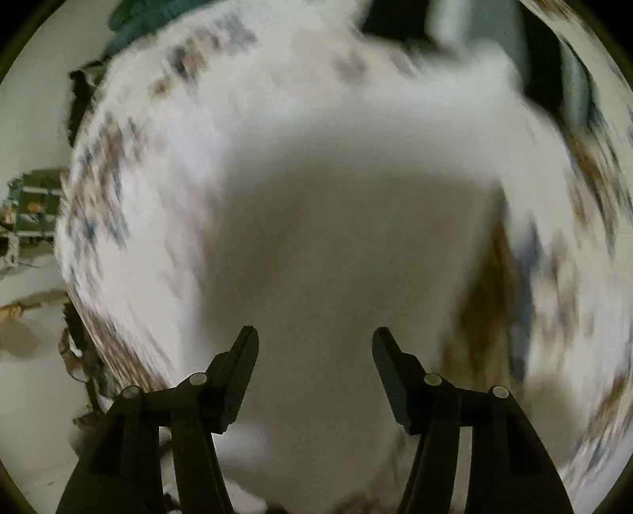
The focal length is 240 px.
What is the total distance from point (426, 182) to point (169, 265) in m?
0.204

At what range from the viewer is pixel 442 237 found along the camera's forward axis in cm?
13.2

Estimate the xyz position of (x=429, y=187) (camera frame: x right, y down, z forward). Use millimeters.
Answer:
(68, -47, 132)

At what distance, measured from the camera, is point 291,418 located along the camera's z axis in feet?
0.523

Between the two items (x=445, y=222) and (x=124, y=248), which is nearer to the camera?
(x=445, y=222)

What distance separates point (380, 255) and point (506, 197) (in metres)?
0.096

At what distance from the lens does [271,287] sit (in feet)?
0.525

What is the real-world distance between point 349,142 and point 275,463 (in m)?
0.265

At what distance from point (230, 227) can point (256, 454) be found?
197 millimetres

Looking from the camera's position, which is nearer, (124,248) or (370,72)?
(370,72)

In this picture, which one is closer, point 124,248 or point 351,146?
point 351,146

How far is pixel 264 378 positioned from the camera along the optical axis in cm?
16.4

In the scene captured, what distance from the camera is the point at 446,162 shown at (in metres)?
0.128

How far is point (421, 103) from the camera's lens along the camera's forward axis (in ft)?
0.420

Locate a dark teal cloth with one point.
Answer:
(150,19)

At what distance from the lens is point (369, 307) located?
0.146 metres

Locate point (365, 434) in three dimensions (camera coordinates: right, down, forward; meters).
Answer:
(0.035, 0.124, 0.146)

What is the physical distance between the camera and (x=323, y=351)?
0.503ft
